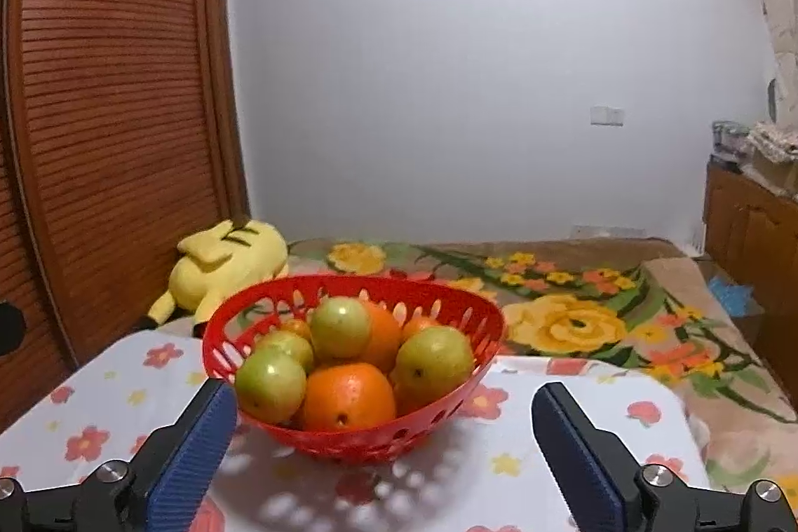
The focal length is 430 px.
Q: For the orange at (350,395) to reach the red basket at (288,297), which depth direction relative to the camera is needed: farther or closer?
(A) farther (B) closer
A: A
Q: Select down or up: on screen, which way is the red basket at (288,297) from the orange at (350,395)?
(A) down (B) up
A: B
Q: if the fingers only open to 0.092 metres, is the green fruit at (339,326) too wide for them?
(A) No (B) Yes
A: A
